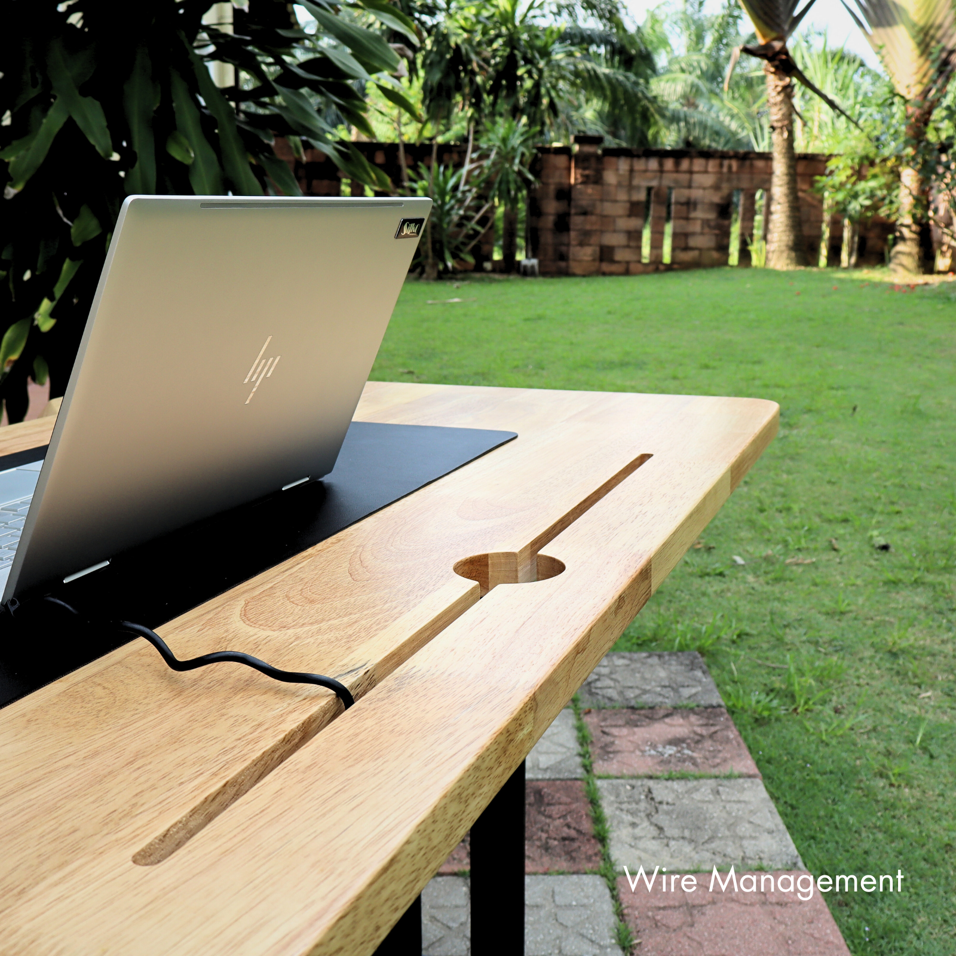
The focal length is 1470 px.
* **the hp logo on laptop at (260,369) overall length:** 4 cm
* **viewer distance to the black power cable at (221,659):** 77 cm
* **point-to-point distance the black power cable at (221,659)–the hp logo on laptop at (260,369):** 19 cm
